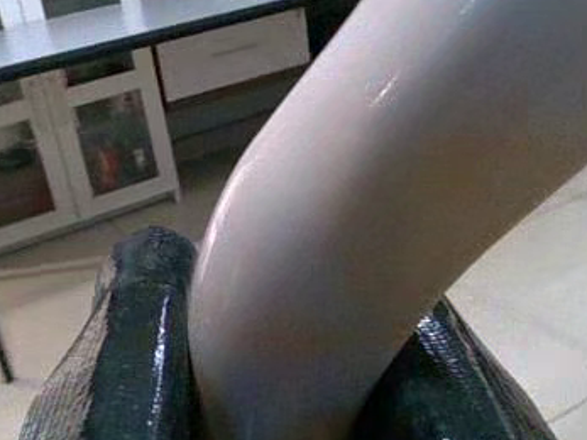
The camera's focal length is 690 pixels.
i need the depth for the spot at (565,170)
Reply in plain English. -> It's roughly 8.9 cm from the lens.
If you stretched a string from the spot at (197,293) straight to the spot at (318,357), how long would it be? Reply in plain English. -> 1.4 cm
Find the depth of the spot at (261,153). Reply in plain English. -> Roughly 6.5 cm.
